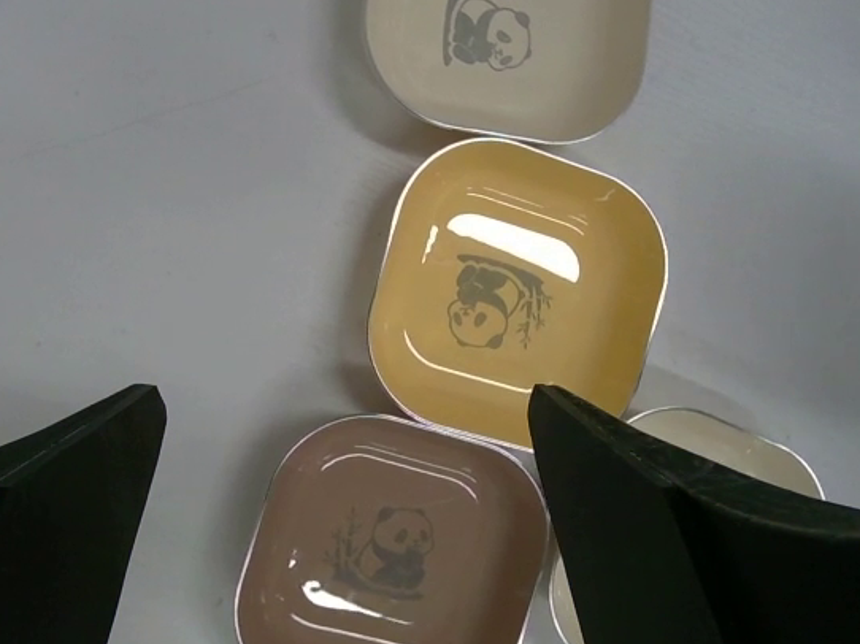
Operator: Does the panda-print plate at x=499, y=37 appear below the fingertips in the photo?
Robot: No.
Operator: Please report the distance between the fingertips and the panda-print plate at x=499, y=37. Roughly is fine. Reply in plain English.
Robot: The separation between the fingertips and the panda-print plate at x=499, y=37 measures 26 centimeters.
